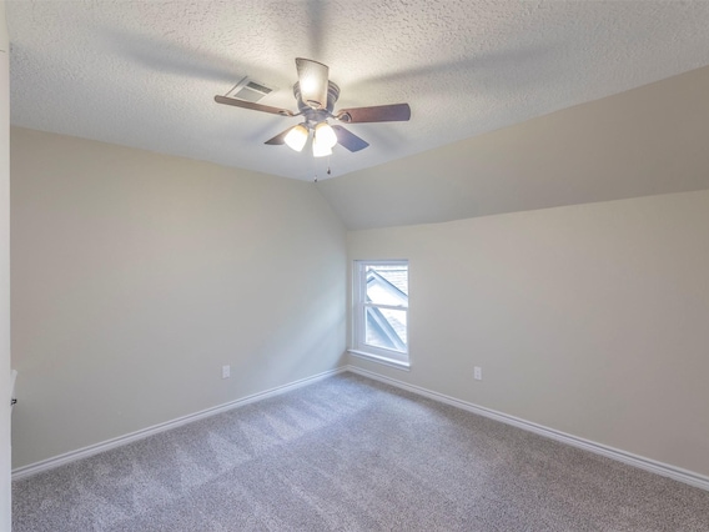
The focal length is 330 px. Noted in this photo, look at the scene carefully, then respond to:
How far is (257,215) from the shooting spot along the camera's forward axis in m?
3.36

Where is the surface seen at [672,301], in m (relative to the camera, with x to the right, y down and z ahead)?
(2.12, 0.24, 2.24)

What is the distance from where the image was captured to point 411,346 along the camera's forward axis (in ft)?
12.1

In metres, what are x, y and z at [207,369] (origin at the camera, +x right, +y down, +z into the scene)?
(-1.36, 0.96, 3.02)

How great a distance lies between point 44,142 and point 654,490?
4.60 m

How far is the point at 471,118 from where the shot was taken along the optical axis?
2.13 metres

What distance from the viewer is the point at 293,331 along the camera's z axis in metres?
3.69

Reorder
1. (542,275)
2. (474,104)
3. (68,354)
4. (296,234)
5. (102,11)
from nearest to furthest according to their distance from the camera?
(102,11) < (474,104) < (68,354) < (542,275) < (296,234)

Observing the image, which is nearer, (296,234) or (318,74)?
(318,74)

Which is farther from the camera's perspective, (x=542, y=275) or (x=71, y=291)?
(x=542, y=275)

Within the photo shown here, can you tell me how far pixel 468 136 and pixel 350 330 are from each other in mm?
2755

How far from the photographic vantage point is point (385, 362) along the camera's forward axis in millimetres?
3910

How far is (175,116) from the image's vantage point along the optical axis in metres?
2.06

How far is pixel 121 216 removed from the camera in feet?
8.30

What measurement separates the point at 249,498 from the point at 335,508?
537mm

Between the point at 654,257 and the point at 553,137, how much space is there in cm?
107

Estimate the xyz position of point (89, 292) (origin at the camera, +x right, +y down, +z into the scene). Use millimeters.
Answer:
(-1973, 200, 2396)

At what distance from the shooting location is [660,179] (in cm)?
218

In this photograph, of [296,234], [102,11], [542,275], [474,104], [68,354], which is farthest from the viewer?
[296,234]

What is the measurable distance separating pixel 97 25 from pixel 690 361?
3.66 m

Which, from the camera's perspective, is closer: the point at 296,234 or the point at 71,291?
the point at 71,291

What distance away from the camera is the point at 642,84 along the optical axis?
1.77 meters

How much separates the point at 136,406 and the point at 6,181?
2051 mm
